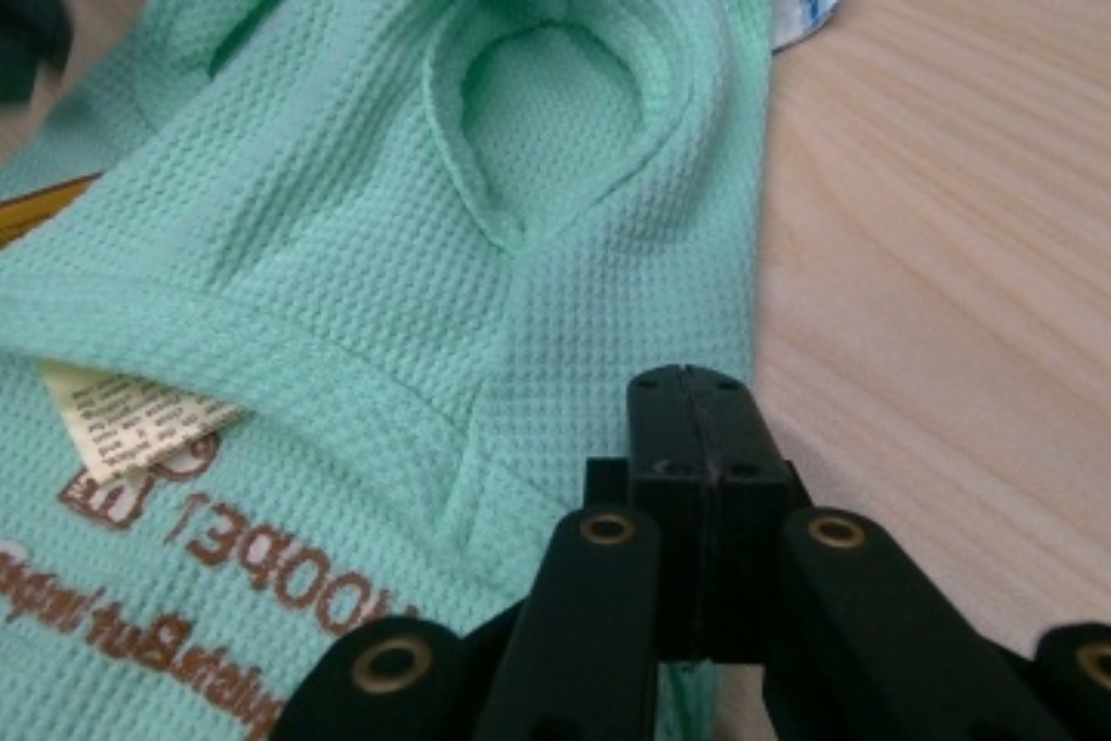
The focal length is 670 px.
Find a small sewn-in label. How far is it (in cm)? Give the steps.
Position in the image: (134, 421)
Edges: (125, 475), (143, 381)
Size in pixels = sqrt((143 - 125)^2 + (475 - 381)^2) = 96 px
True size ≈ 1.7 cm
Distance = focal length * true size / size in pixels = 670 * 1.7 / 96 = 11.9 cm
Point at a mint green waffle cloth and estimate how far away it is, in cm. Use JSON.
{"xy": [408, 230], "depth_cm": 12.8}
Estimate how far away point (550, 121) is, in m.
0.146
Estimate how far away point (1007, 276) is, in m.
0.128
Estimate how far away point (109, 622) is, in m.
0.107
